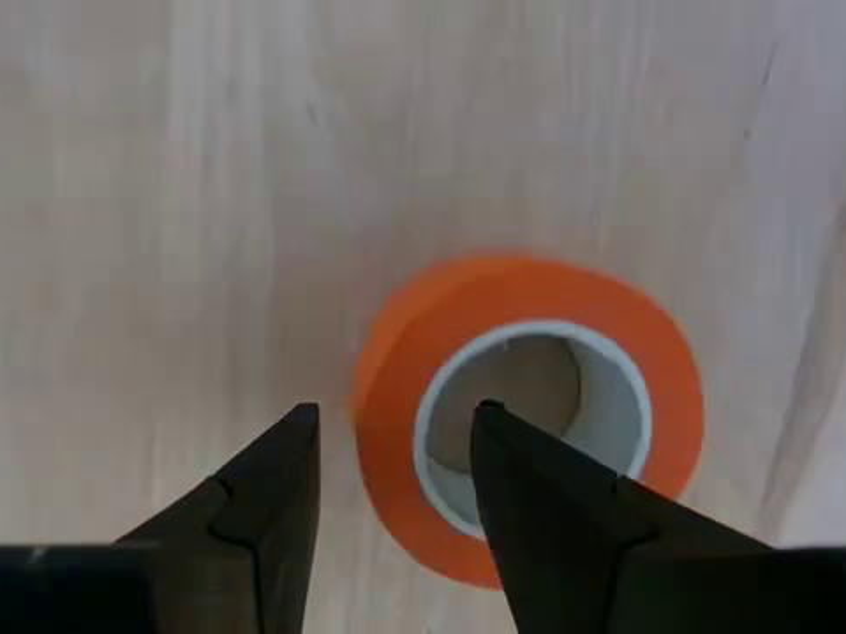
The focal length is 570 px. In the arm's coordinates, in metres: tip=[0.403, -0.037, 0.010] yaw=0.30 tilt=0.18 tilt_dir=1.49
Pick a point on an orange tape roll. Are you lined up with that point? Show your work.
Orange tape roll: pixel (489, 300)
Spot straight below the gripper: (392, 421)
Gap right in the image: about 0.013 m
Gap up in the image: about 0.026 m
Image right, in the arm's axes = (cos(yaw), sin(yaw)) = (cos(0.30), sin(0.30)) = (0.955, 0.296)
Image up, in the arm's axes = (-sin(yaw), cos(yaw)) = (-0.296, 0.955)
Move = gap right * image right + gap up * image up = 0.013 * (0.955, 0.296) + 0.026 * (-0.296, 0.955) = (0.005, 0.029) m
Goal = tip + move = (0.403, -0.037) + (0.005, 0.029) = (0.408, -0.008) m
Length of the move = sqrt(0.005^2 + 0.029^2) = 0.029 m
Lined up (within 0.02 m)? 0.029 >= 0.02, so no
